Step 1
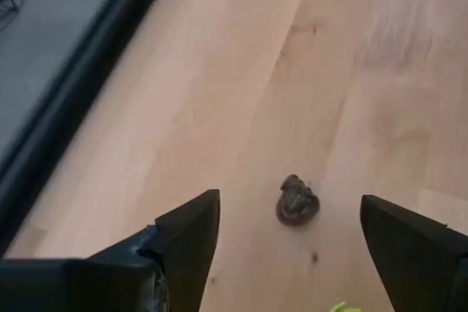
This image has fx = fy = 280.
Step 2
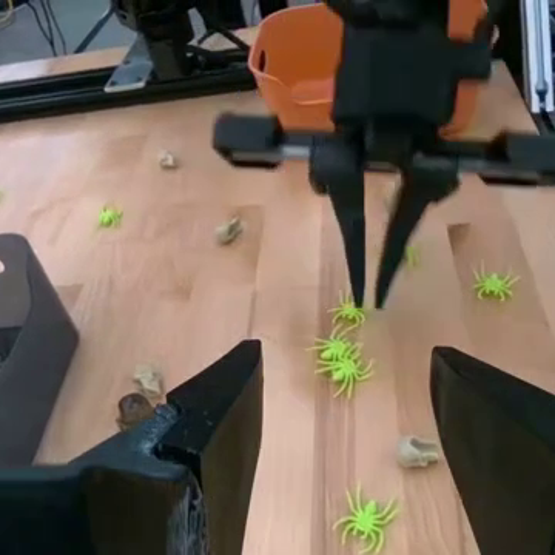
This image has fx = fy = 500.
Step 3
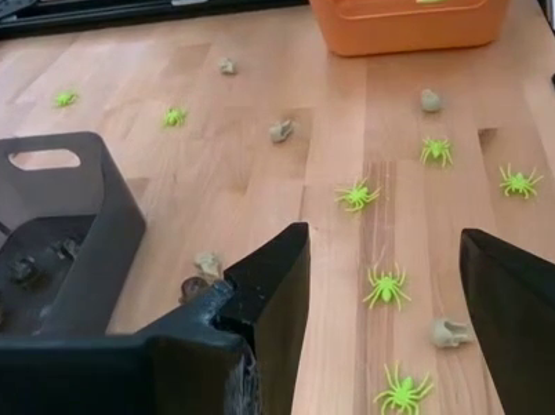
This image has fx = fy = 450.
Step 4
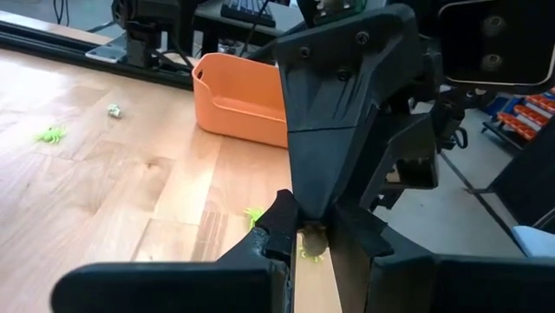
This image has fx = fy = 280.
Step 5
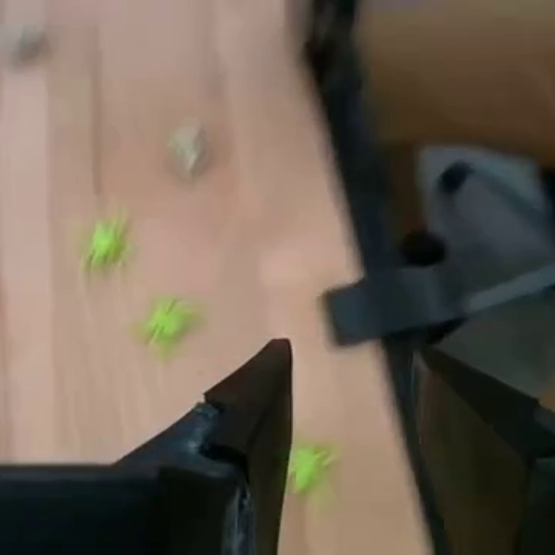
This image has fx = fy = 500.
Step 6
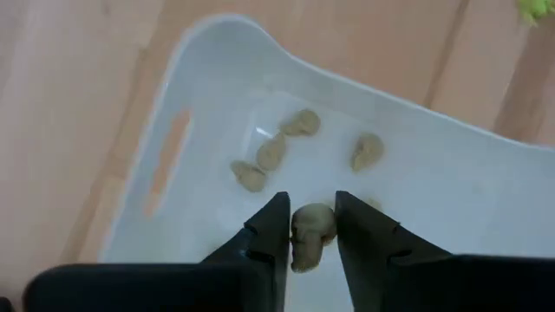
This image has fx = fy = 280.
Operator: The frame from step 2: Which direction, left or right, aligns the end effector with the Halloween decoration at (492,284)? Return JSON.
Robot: {"value": "right"}
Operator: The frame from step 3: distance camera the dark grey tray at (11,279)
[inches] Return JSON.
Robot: {"value_in": 12.8}
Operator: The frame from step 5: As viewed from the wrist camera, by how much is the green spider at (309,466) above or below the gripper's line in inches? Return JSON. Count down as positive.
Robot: {"down_in": 3.2}
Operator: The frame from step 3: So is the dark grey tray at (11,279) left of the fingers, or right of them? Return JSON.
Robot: {"value": "left"}
